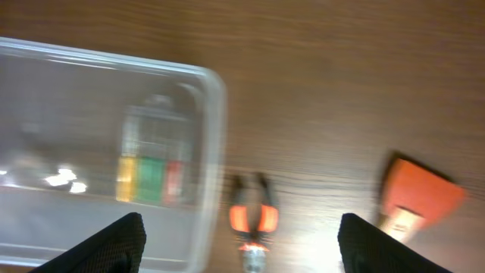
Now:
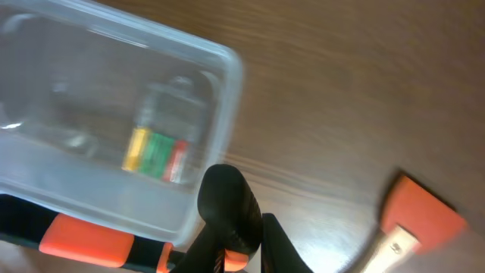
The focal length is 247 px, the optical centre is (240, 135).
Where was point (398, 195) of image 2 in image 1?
[396, 178]
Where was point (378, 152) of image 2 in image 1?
[371, 139]
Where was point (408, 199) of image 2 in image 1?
[406, 181]
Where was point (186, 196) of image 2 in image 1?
[189, 214]
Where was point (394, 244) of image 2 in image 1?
[396, 225]
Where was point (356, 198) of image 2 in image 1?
[355, 186]
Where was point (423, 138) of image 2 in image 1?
[413, 117]
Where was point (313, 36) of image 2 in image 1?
[289, 30]
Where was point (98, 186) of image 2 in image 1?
[94, 219]
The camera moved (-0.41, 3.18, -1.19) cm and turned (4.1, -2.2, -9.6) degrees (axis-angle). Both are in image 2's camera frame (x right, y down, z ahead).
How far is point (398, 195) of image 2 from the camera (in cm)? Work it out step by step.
In image 1: (396, 178)
Lens distortion: small
Without the rotation = (396, 178) rotated by (-4.1, 2.2, 9.6) degrees = (401, 225)
Disparity in y = 225 − 195 = 30 px
Pixels from centre = 225 − 135 = 90 px
Depth = (focal length × move down − pixels from centre × move ahead) ÷ disparity = (247 × 3.18 − 90 × (-1.19)) ÷ 30 = (785.46 − (-107.1)) ÷ 30 = 892.56 ÷ 30 = 29.8 cm
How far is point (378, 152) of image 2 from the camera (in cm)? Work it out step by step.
In image 1: (371, 139)
Lens distortion: small
Without the rotation = (371, 139) rotated by (-4.1, 2.2, 9.6) degrees = (380, 180)
Disparity in y = 180 − 152 = 28 px
Pixels from centre = 180 − 135 = 45 px
Depth = (focal length × move down − pixels from centre × move ahead) ÷ disparity = (247 × 3.18 − 45 × (-1.19)) ÷ 28 = (785.46 − (-53.55)) ÷ 28 = 839.01 ÷ 28 = 30.0 cm
